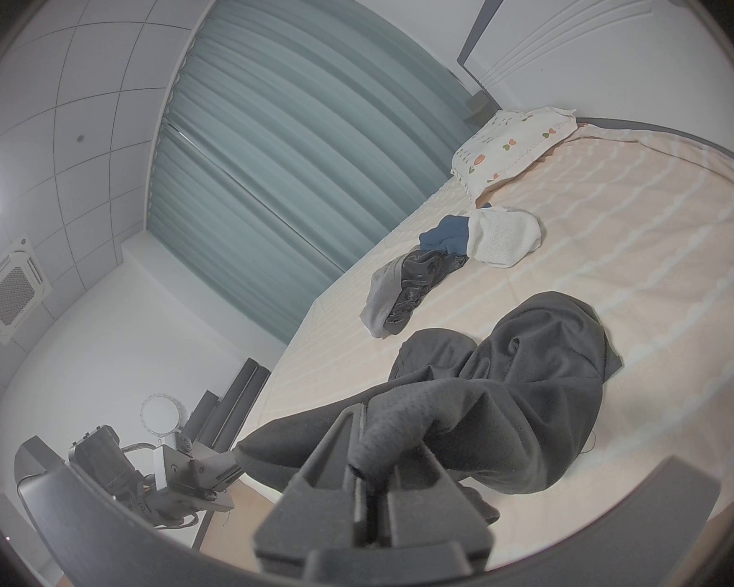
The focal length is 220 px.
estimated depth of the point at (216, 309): 253.0 centimetres
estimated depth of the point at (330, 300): 145.6 centimetres
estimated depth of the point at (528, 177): 48.3 centimetres
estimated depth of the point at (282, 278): 224.0 centimetres
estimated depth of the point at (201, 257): 229.0 centimetres
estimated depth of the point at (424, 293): 55.9 centimetres
